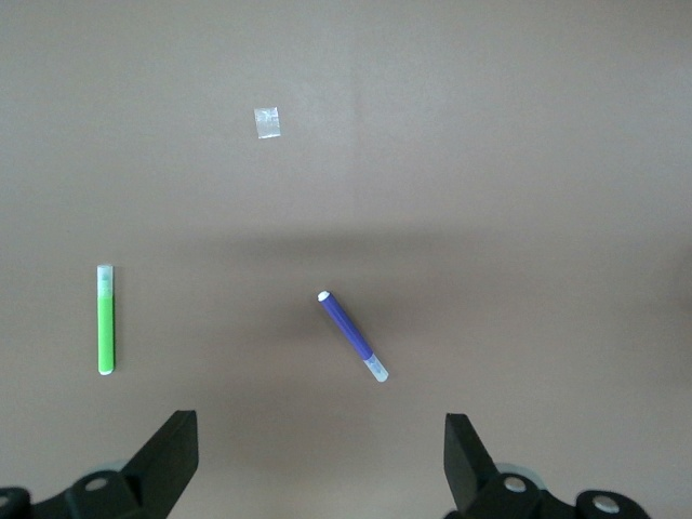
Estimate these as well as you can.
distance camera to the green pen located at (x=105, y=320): 482 mm.
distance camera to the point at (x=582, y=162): 465 mm.
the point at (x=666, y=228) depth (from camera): 485 mm.
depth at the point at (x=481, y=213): 476 mm.
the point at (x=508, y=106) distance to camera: 450 mm.
